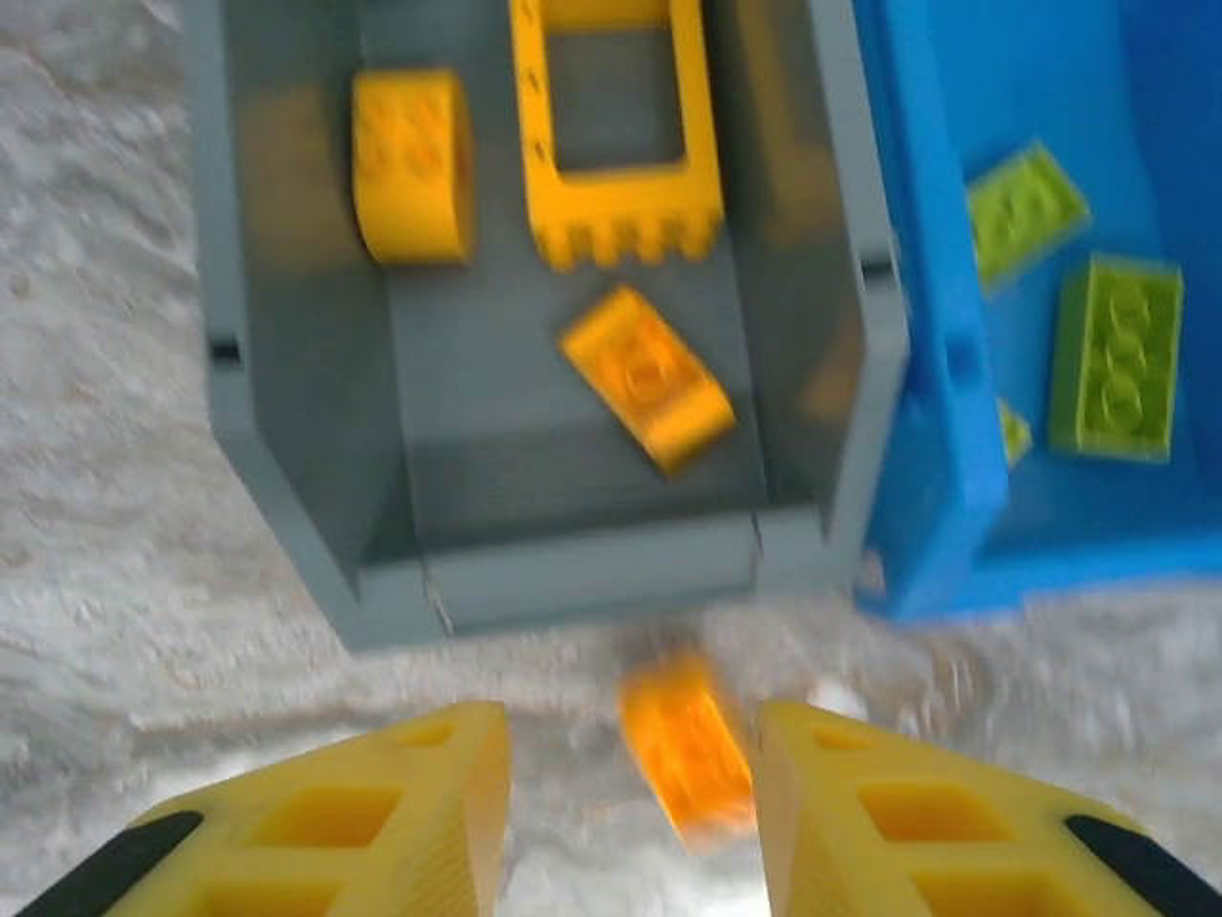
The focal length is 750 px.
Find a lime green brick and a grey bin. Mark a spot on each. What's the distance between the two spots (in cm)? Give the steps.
Lime green brick: pixel (1121, 310), depth ≈ 25.7 cm
Grey bin: pixel (443, 478), depth ≈ 26.9 cm
Gap across the image ≈ 24.4 cm
Depth gap = 26.9 − 25.7 = 1.2 cm
Distance = √(gap across the image² + depth gap²) = √(24.4² + 1.2²) = 24.4 cm
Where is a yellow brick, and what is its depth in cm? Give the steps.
Position in the image: (652, 381)
Opposite edges: (593, 311), (705, 444)
Apparent span = √((705 − 593)² + (444 − 311)²) = 174 px
Real span ≈ 5.9 cm
Distance = focal length × real span / apparent span = 750 × 5.9 / 174 = 25.4 cm
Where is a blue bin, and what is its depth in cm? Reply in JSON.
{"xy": [1114, 81], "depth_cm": 28.3}
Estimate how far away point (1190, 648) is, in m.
0.269
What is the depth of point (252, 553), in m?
0.270
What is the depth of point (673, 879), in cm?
26.1
